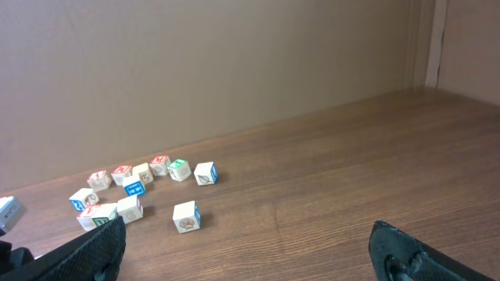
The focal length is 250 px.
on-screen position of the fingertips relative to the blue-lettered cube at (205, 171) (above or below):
Below
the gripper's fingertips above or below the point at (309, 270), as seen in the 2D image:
Above
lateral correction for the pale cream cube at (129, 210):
Left
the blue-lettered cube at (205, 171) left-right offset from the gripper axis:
Left 3.0 in
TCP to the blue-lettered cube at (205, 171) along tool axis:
12.2 in
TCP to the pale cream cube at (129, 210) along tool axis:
9.5 in
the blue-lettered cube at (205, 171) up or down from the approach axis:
Down
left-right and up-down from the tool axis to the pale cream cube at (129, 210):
Left 7.4 in, down 7.6 in
